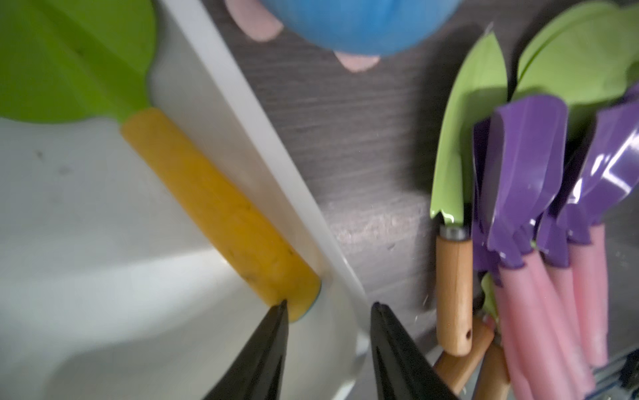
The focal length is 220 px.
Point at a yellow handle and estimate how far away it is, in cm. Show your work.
Position in the image: (240, 232)
Endpoints: (134, 114), (308, 308)
Apparent size = √((308 - 134)² + (308 - 114)²) = 261 px
True size ≈ 9.6 cm
Depth = focal length · true size / apparent size = 220 · 9.6 / 261 = 8.1 cm
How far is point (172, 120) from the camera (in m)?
0.085
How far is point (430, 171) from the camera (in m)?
0.144
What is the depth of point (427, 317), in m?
0.182
